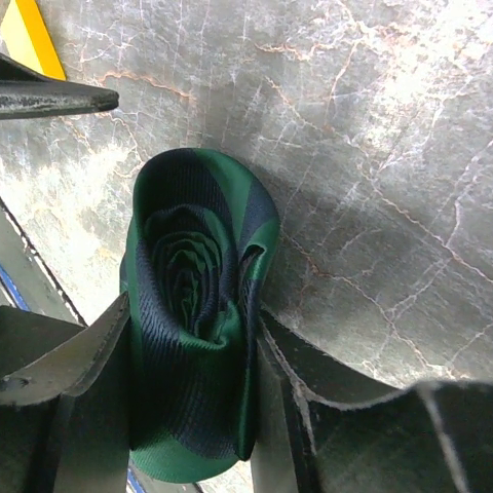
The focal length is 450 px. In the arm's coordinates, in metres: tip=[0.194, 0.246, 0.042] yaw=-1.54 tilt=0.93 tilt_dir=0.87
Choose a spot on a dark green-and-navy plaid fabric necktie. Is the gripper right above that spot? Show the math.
Dark green-and-navy plaid fabric necktie: pixel (203, 226)
Going straight down, the gripper lands at: (256, 269)
Offset right in the picture ~ 0.000 m
Offset up in the picture ~ 0.024 m
Picture right, in the arm's axes = (cos(yaw), sin(yaw)) = (cos(-1.54), sin(-1.54)) = (0.031, -1.000)
Picture up, in the arm's axes = (-sin(yaw), cos(yaw)) = (1.000, 0.031)
Move = offset right * picture right + offset up * picture up = 0.000 * (0.031, -1.000) + 0.024 * (1.000, 0.031) = (0.024, 0.001) m
Goal = tip + move = (0.194, 0.246) + (0.024, 0.001) = (0.218, 0.247) m
Distance to move = sqrt(0.024**2 + 0.001**2) = 0.024 m
Lined up (within 0.02 m)? 0.024 >= 0.02, so no
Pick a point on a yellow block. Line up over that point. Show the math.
Yellow block: pixel (31, 50)
Going straight down, the gripper lands at: (256, 269)
Offset right in the picture ~ -0.141 m
Offset up in the picture ~ 0.087 m
Picture right, in the arm's axes = (cos(yaw), sin(yaw)) = (cos(-1.54), sin(-1.54)) = (0.031, -1.000)
Picture up, in the arm's axes = (-sin(yaw), cos(yaw)) = (1.000, 0.031)
Move = offset right * picture right + offset up * picture up = -0.141 * (0.031, -1.000) + 0.087 * (1.000, 0.031) = (0.083, 0.144) m
Goal = tip + move = (0.194, 0.246) + (0.083, 0.144) = (0.277, 0.390) m
Distance to move = sqrt(0.083**2 + 0.144**2) = 0.166 m
Lined up to begin with (within 0.02 m)? 0.166 >= 0.02, so no
